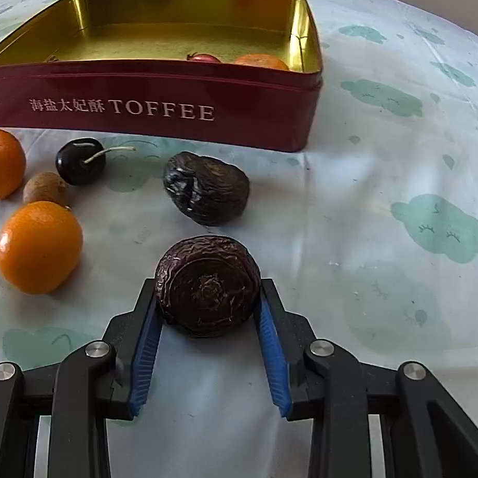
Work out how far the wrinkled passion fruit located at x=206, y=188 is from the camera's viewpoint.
12.7 cm.
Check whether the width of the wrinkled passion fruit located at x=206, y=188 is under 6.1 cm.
Yes.
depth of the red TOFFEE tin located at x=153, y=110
17.1 cm.
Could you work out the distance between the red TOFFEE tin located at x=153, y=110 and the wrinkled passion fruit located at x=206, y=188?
7.1 cm.
